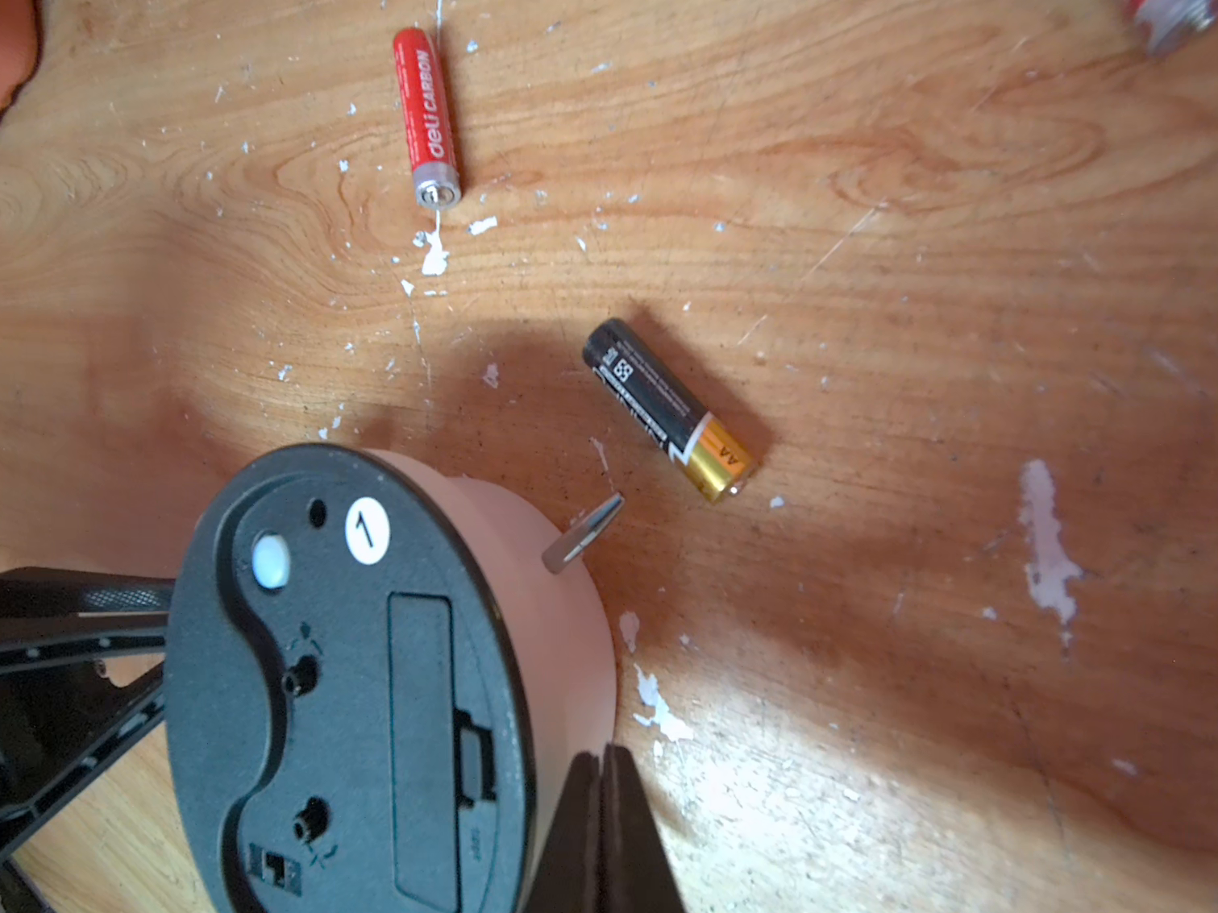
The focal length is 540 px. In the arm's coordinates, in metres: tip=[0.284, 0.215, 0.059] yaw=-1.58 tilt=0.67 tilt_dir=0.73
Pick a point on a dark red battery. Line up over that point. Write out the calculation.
Dark red battery: at (424, 98)
Where the gripper would land: (693, 693)
Gap right in the image ≈ -0.078 m
Gap up in the image ≈ 0.154 m
Image right, in the arm's axes = (cos(yaw), sin(yaw)) = (cos(-1.58), sin(-1.58)) = (-0.009, -1.000)
Image up, in the arm's axes = (-sin(yaw), cos(yaw)) = (1.000, -0.009)
Move = gap right × image right + gap up × image up = -0.078 × (-0.009, -1.000) + 0.154 × (1.000, -0.009) = (0.155, 0.077) m
Goal = tip + move = (0.284, 0.215) + (0.155, 0.077) = (0.439, 0.292) m
Length of the move = √(0.155² + 0.077²) = 0.173 m
Already lined up (within 0.02 m)? 0.173 ≥ 0.02, so no
